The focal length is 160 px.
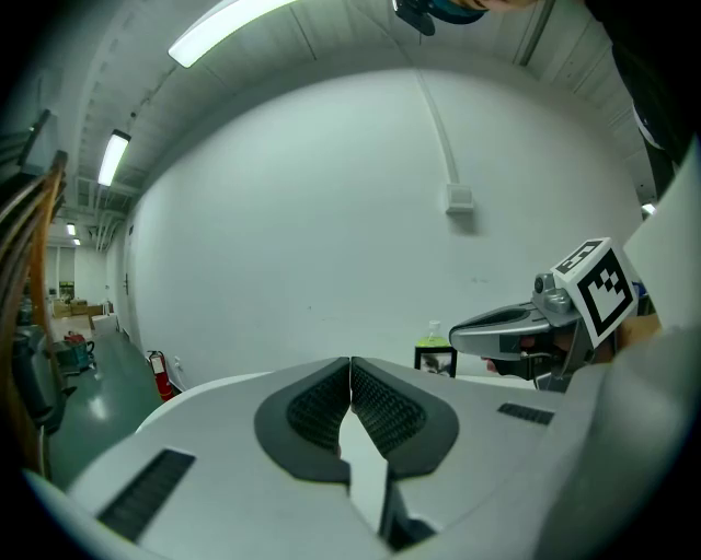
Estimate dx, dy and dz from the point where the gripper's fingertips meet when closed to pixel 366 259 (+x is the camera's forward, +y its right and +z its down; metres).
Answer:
(0.444, 0.043, -0.112)

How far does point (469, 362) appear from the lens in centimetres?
47.1

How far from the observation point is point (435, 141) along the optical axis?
0.49m

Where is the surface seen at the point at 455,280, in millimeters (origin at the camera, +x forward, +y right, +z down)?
(491, 340, 11)

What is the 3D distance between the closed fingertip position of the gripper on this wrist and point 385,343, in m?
0.48

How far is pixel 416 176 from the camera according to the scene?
0.51 metres

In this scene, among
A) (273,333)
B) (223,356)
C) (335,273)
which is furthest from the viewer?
(223,356)

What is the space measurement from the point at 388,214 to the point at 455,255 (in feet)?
0.86

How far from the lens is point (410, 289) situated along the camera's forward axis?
0.52m

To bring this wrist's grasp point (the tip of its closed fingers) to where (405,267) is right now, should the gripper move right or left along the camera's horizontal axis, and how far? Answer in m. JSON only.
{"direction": "right", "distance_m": 0.171}

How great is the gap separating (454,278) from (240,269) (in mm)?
863

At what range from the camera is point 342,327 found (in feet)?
1.88

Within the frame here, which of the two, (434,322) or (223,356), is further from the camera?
(223,356)

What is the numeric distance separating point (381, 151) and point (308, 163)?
0.989 feet

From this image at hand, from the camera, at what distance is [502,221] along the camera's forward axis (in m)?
0.45

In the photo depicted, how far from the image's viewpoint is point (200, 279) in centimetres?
75.4

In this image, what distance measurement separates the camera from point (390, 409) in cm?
6.7

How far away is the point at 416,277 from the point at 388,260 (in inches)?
4.24

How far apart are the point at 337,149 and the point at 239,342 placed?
0.98m

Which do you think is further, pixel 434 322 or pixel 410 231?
pixel 410 231

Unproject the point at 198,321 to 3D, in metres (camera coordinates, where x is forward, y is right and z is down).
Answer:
(0.767, -0.910, 0.264)

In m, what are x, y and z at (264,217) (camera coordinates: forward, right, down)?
(0.646, -0.374, -0.260)

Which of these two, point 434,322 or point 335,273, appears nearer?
point 434,322

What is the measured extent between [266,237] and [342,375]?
0.69 meters

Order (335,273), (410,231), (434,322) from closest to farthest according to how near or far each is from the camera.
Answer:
(434,322), (410,231), (335,273)

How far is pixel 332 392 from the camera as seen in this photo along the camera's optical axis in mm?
84

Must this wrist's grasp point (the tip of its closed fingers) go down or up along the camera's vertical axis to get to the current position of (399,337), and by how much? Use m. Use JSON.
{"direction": "down", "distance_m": 0.151}
